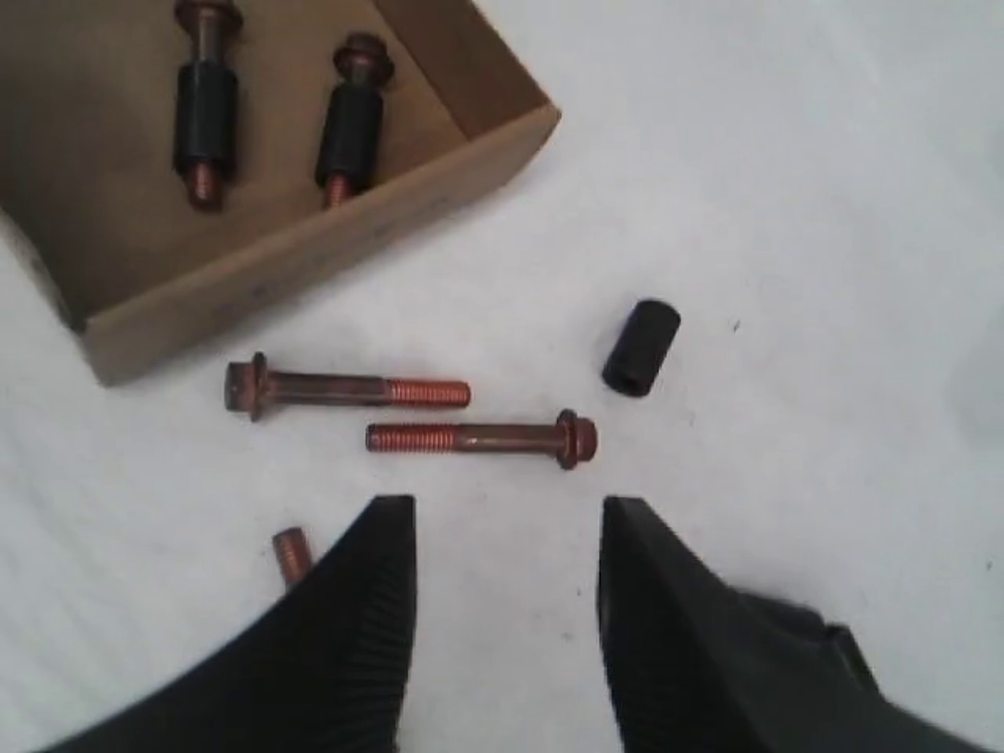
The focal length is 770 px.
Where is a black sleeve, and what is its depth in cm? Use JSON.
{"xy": [642, 347], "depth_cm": 27.1}
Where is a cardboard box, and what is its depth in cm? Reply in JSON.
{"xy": [316, 259], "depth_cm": 22.0}
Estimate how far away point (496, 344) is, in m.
0.266
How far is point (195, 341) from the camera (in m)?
0.221
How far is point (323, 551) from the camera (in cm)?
22.8
